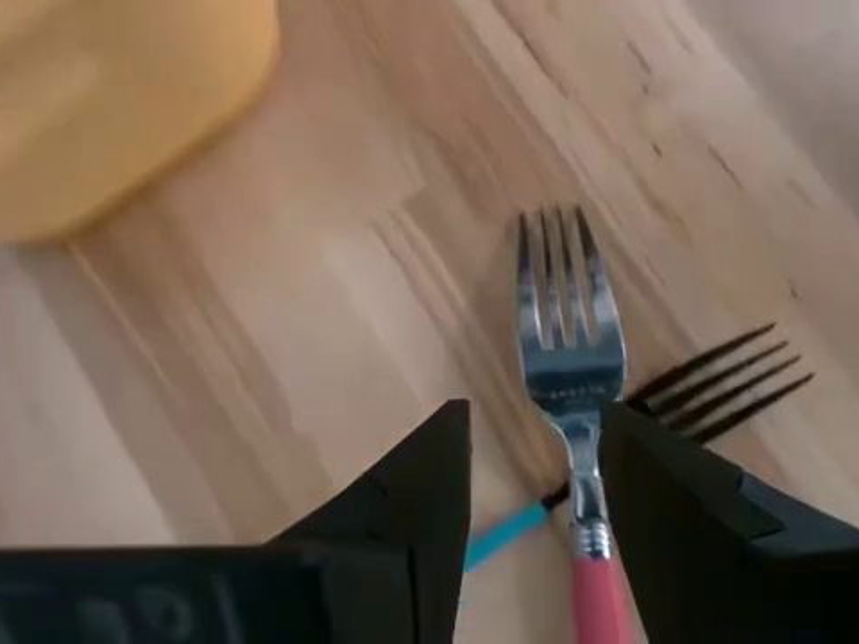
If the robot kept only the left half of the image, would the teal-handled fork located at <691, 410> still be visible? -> no
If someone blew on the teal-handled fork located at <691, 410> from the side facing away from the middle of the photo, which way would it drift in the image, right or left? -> left
